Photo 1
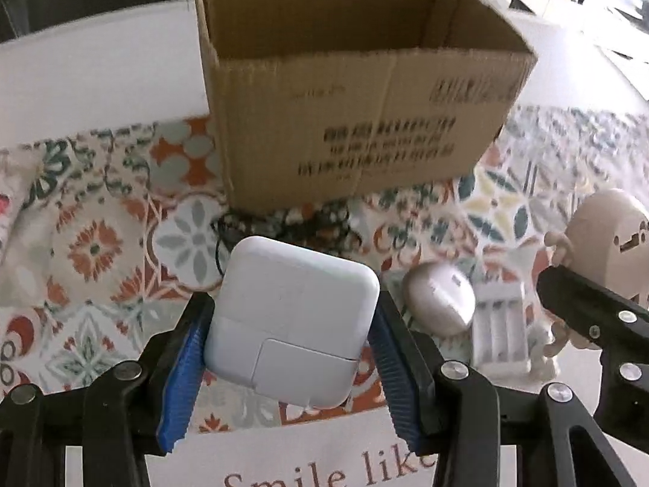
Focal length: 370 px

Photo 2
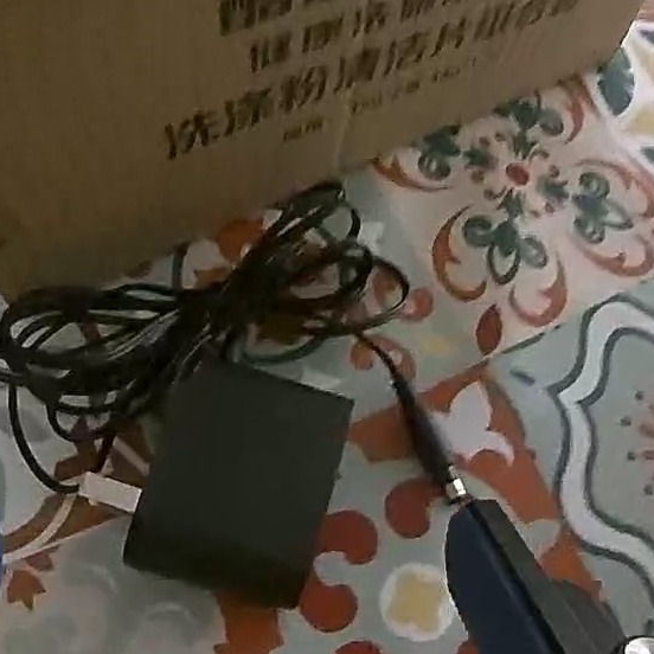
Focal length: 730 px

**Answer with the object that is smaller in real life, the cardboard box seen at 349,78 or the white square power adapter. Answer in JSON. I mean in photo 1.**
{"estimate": "white square power adapter"}

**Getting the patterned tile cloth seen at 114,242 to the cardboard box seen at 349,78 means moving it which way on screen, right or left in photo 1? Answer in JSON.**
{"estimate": "right"}

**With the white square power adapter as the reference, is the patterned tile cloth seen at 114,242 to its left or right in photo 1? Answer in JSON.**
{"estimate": "left"}

